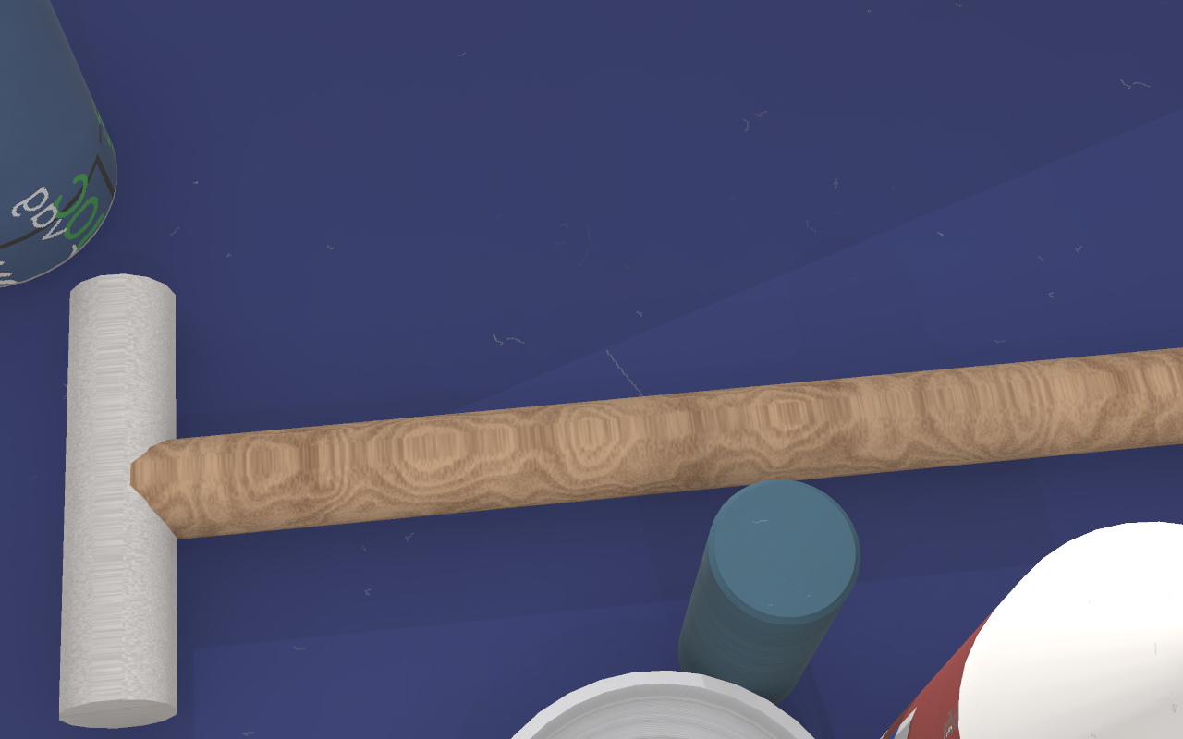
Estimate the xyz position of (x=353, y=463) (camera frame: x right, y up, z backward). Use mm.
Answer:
(-58, -23, -392)

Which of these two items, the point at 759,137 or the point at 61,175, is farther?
the point at 759,137

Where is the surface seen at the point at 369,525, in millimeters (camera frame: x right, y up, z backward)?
(-57, -40, -412)

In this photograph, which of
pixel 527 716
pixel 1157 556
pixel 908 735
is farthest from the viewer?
pixel 527 716

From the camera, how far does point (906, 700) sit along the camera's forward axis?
1.302ft

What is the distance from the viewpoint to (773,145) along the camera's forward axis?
0.46m

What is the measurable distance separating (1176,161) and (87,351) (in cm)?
30.7

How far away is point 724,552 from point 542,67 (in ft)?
0.65

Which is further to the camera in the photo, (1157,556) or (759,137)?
(759,137)

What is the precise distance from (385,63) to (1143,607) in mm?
297

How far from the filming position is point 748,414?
1.314 feet

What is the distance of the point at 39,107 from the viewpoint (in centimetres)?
38.9

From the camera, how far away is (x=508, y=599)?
40.5 centimetres

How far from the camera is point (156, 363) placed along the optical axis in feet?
1.33

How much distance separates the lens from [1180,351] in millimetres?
416

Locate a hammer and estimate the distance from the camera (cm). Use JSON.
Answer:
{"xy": [490, 464], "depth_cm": 39.4}

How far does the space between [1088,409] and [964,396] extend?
3.2 cm

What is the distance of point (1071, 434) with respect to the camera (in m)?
0.41
